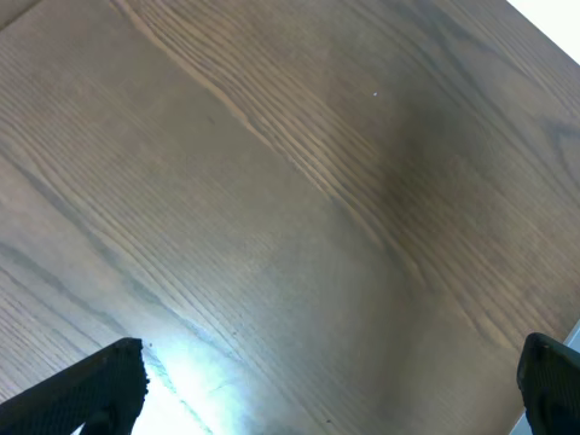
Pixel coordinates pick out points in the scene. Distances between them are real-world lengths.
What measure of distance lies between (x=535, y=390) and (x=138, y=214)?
389mm

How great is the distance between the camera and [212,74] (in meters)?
0.440

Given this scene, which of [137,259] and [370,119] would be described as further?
[370,119]

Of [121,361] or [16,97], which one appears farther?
[16,97]

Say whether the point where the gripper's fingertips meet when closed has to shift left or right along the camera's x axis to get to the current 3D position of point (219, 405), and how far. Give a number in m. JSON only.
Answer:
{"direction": "left", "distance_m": 0.075}

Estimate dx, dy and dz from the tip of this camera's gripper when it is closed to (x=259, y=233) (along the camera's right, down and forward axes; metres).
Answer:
(-0.038, -0.017, 0.318)

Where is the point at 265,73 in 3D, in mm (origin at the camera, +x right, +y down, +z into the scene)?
(-27, -162, 443)

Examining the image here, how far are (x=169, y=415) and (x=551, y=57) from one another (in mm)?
601

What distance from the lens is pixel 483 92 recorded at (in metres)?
0.455

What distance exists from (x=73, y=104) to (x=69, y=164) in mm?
65

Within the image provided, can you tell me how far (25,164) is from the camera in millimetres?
414

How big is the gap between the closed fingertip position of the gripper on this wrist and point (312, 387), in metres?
0.326

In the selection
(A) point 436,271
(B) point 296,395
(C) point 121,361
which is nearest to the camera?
(C) point 121,361

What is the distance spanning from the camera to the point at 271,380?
39.1 centimetres

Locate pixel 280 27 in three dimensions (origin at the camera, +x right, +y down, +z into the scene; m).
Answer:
(-0.009, -0.220, 0.454)

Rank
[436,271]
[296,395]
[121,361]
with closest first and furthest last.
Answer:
[121,361]
[296,395]
[436,271]

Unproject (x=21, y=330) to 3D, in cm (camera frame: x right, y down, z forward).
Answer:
(-25.1, 10.6, 38.9)

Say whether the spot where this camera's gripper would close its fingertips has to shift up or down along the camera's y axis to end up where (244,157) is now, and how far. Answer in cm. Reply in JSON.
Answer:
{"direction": "up", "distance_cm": 9.8}

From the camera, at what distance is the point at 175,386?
1.267ft

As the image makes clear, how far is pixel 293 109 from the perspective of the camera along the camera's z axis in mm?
438

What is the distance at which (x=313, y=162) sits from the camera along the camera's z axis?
42.9cm

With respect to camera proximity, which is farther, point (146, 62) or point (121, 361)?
point (146, 62)

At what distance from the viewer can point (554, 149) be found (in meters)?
0.447

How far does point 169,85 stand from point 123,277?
8.17 inches

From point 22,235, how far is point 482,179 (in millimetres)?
488

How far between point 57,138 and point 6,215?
8.9cm

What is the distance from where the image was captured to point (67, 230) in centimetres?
40.5
